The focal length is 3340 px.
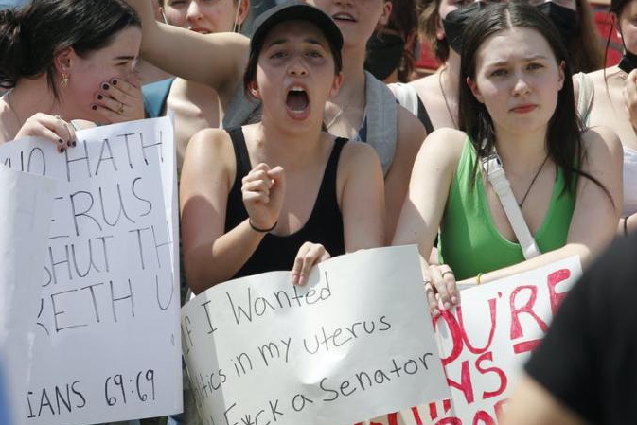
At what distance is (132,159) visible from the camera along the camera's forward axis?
820 cm

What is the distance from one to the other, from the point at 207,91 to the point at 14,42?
4.22ft

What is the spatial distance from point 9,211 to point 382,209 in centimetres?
140

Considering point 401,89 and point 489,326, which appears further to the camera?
point 401,89

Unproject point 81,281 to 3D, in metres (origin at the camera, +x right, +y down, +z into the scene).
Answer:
(-0.58, 0.17, 8.11)

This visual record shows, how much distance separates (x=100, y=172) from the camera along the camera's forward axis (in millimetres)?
8209

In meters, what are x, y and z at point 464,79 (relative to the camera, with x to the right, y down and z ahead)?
(0.41, -0.37, 9.41)

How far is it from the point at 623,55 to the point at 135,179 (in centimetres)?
267

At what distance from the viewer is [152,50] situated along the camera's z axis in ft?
30.9

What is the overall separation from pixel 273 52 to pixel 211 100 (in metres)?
0.93

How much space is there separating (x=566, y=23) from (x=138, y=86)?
2.47 metres

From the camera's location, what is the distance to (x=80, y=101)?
28.3 ft

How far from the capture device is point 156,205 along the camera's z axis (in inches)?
321

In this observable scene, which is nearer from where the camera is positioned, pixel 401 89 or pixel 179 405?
pixel 179 405

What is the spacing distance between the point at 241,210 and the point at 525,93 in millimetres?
909

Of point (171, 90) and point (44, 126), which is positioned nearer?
point (44, 126)

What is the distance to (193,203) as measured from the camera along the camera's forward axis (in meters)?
8.55

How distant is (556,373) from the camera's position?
12.3 feet

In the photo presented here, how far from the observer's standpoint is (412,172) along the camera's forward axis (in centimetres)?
920

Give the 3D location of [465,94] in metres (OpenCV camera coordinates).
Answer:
(0.41, -0.33, 9.43)

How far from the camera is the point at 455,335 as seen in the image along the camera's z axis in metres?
8.33
